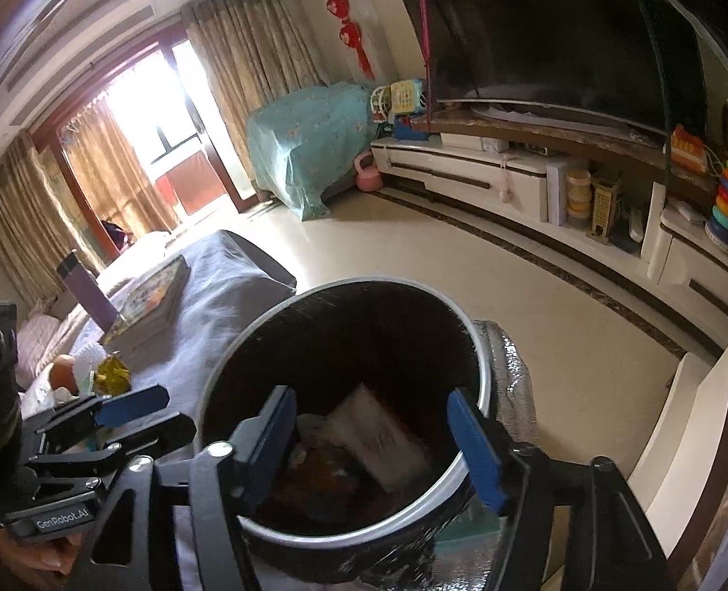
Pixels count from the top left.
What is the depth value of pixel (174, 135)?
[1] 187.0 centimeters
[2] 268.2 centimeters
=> 2
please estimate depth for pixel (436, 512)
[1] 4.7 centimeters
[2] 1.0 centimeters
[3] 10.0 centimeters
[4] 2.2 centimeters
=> 3
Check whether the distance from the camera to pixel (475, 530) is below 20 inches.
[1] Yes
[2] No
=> 1
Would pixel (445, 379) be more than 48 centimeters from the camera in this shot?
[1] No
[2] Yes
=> 1
